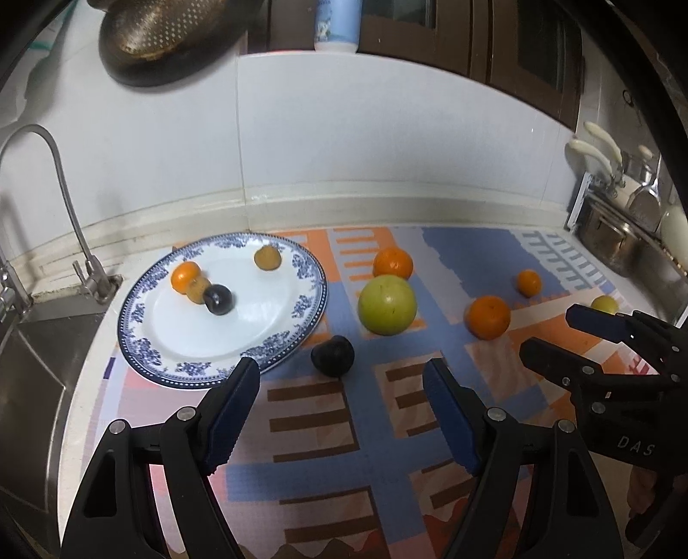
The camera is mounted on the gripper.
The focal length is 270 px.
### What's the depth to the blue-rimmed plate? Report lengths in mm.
Around 195 mm.

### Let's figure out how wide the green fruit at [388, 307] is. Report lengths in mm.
Around 47 mm.

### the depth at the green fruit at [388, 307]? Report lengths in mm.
Around 197 mm.

